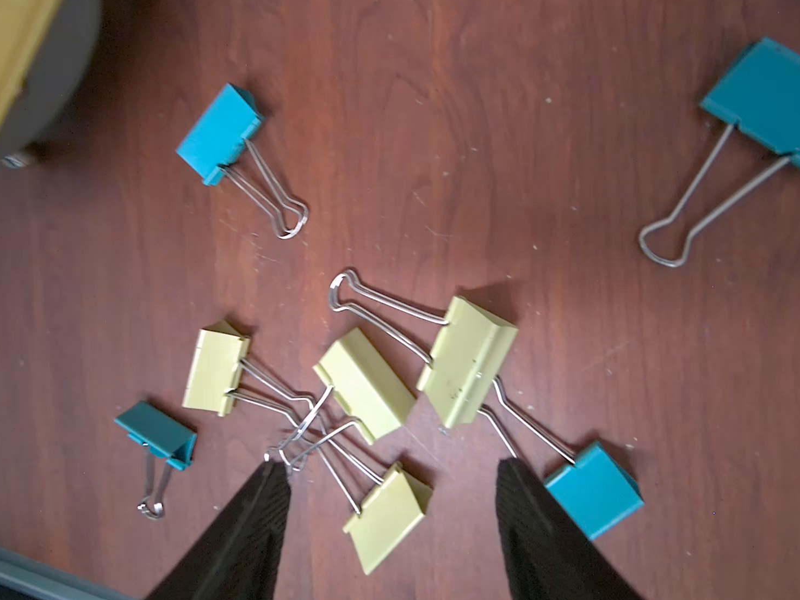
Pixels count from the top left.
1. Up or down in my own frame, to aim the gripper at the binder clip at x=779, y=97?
For pointing at the binder clip at x=779, y=97, the required vertical shift in the end effector's frame is up.
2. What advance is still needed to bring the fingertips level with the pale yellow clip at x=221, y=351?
About 116 millimetres, forward only.
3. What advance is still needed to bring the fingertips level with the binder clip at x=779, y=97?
About 87 millimetres, forward only.
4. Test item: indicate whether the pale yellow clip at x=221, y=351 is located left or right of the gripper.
Easy: left.
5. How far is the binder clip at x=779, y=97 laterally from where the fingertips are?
Maybe 142 millimetres right.
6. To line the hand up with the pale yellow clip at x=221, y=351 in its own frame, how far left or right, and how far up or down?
Move the gripper 107 millimetres left and 50 millimetres down.
